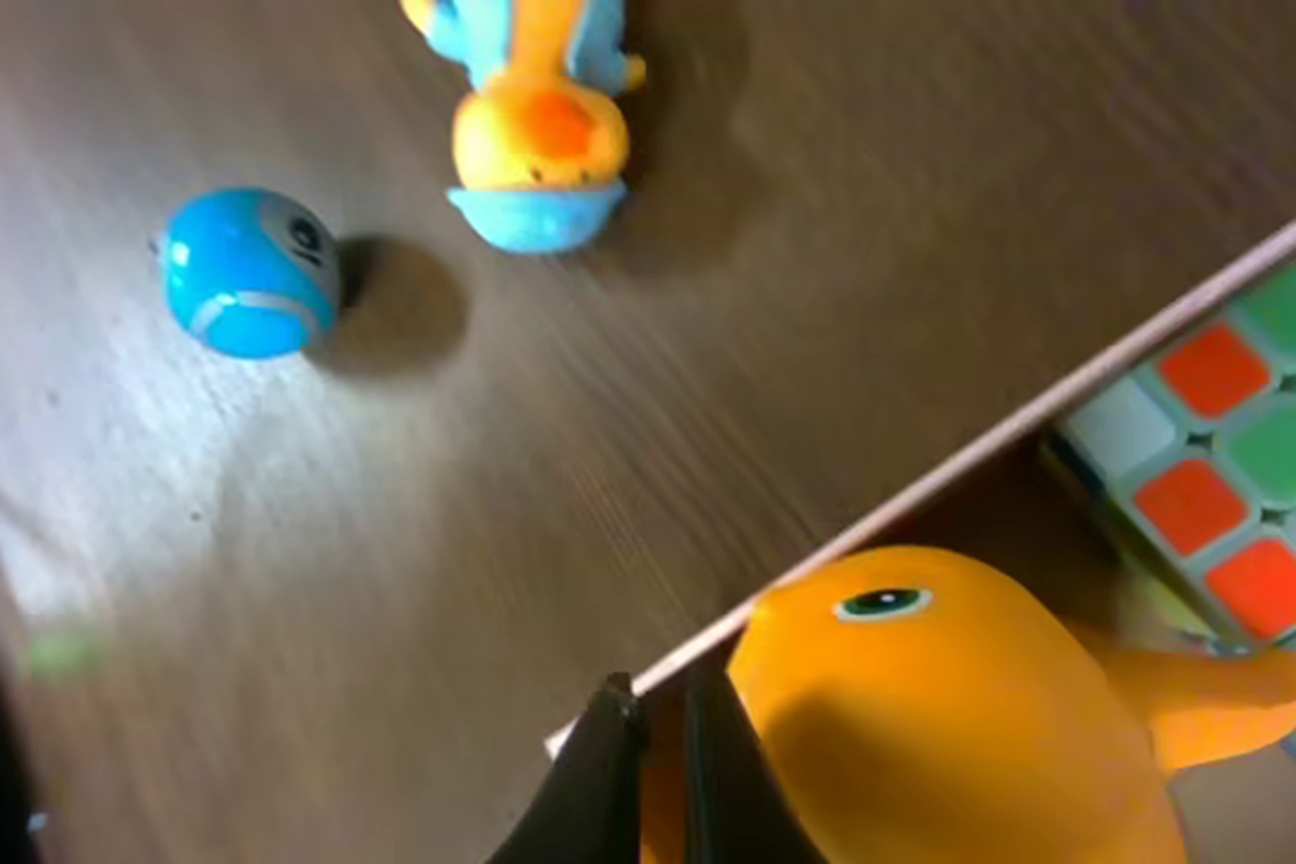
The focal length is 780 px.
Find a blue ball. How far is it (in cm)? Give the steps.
Pixel: (248, 250)
Opposite edges: (250, 190), (250, 356)
Size in pixels = 356 - 190 = 166 px
Physical size: about 5.6 cm
Depth = focal length * physical size / size in pixels = 780 * 5.6 / 166 = 26.3 cm
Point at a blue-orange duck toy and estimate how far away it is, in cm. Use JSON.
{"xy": [541, 135], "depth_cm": 22.9}
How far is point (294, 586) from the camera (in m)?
0.297
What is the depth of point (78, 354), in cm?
35.4
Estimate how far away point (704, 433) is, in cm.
24.9
